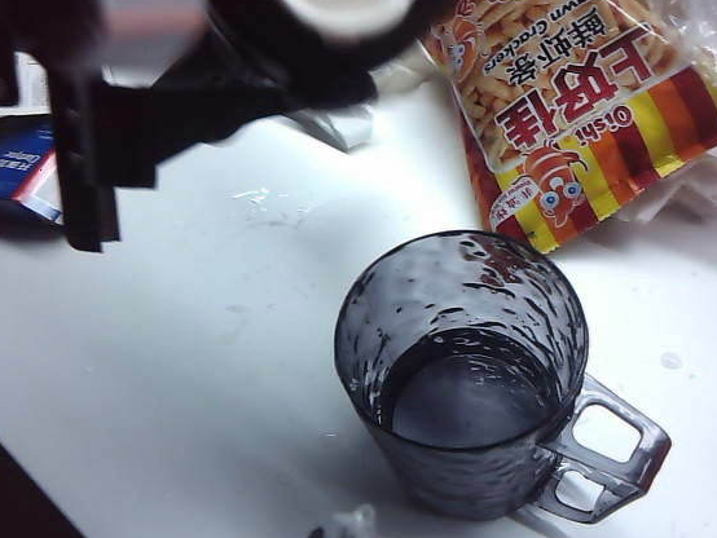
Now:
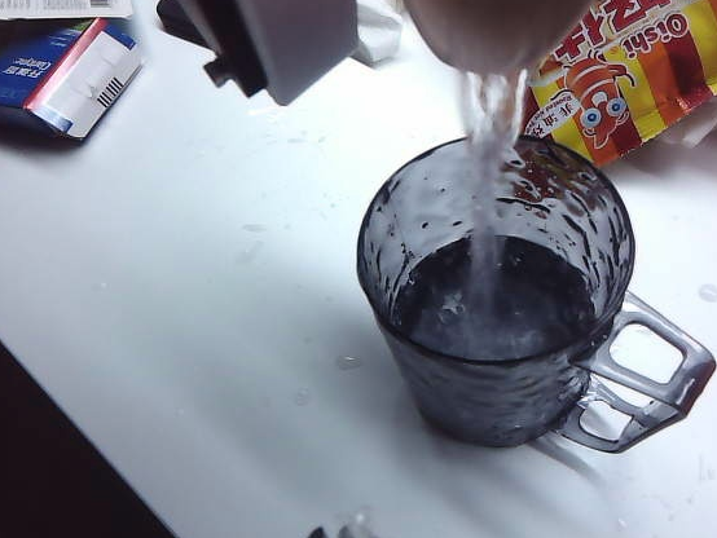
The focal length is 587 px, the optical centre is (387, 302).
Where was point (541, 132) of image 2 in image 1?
[505, 213]
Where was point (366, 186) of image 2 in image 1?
[345, 266]
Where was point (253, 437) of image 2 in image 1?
[238, 520]
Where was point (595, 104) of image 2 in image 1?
[553, 187]
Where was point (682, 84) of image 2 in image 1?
[632, 168]
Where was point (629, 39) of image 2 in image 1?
[580, 129]
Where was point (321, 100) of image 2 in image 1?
[300, 184]
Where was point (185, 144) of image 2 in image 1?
[170, 229]
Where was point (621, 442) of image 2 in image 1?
[595, 513]
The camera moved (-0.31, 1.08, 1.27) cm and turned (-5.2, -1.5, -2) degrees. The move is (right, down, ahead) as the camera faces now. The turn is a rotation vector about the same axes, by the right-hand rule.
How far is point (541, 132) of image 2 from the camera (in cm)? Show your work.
In image 1: (505, 213)
Lens distortion: small
Corrected for the turn = (505, 213) rotated by (5.2, 1.5, 2) degrees = (527, 161)
Disparity in y = 161 − 132 = 29 px
Pixels from centre = 161 − 302 = -141 px
Depth = (focal length × move down − pixels from centre × move ahead) ÷ disparity = (587 × 1.08 − (-141) × 1.27) ÷ 29 = (633.96 − (-179.07)) ÷ 29 = 813.03 ÷ 29 = 28.0 cm
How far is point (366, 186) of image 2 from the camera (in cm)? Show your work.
In image 1: (345, 266)
Lens distortion: small
Corrected for the turn = (345, 266) rotated by (5.2, 1.5, 2) degrees = (362, 211)
Disparity in y = 211 − 186 = 25 px
Pixels from centre = 211 − 302 = -91 px
Depth = (focal length × move down − pixels from centre × move ahead) ÷ disparity = (587 × 1.08 − (-91) × 1.27) ÷ 25 = (633.96 − (-115.57)) ÷ 25 = 749.53 ÷ 25 = 30.0 cm
